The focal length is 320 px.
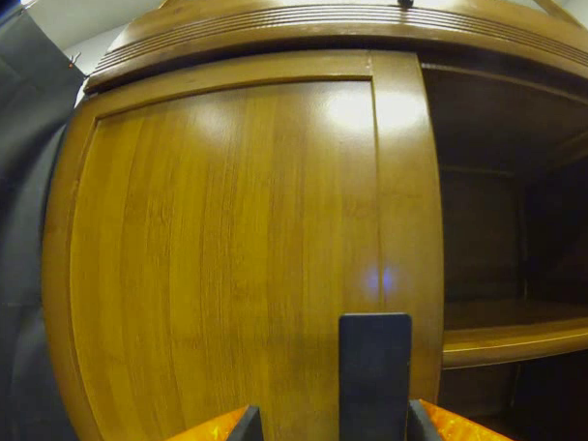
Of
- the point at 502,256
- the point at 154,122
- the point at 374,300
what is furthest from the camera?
the point at 502,256

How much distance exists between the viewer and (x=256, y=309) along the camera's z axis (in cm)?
15.9

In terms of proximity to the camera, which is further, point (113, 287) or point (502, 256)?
point (502, 256)

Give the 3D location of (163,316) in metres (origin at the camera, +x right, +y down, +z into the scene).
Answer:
(-0.080, 0.062, 0.166)

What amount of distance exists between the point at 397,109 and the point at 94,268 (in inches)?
9.00

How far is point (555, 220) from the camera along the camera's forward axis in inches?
14.42

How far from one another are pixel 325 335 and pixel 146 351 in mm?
115

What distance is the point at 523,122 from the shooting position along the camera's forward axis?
9.68 inches

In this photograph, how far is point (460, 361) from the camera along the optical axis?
148 mm

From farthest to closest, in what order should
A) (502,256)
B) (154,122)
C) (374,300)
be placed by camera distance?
(502,256) > (154,122) > (374,300)

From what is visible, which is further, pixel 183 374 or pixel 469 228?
pixel 469 228

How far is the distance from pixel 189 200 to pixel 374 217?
108 millimetres

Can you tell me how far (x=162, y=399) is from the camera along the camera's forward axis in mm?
155

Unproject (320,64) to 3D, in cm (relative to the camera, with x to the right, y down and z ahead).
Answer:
(1.4, -12.3, 18.8)

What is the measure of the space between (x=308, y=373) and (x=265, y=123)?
0.167m

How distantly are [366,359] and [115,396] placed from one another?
7.16 inches

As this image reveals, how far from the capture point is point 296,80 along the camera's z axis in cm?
18.7

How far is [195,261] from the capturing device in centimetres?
17.0

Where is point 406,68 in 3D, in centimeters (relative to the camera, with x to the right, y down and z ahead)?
(7.2, -12.3, 18.1)

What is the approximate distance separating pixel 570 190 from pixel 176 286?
1.669 ft

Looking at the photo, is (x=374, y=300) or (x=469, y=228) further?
(x=469, y=228)

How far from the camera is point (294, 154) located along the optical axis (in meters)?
0.176

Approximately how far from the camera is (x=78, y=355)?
6.64 inches
